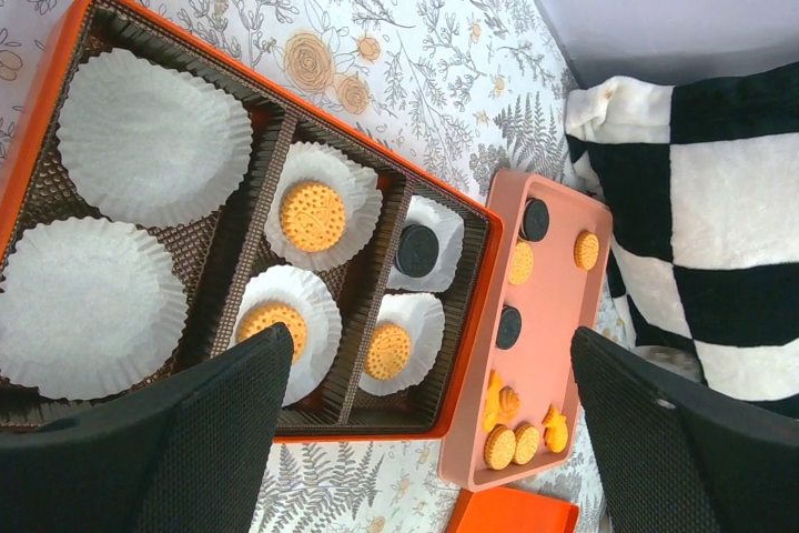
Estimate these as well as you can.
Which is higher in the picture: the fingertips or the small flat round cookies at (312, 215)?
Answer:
The small flat round cookies at (312, 215).
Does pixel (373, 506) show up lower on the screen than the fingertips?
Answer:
Yes.
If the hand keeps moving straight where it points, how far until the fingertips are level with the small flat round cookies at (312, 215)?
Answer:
~0.162 m.
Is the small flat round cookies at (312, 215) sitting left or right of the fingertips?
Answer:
Left.
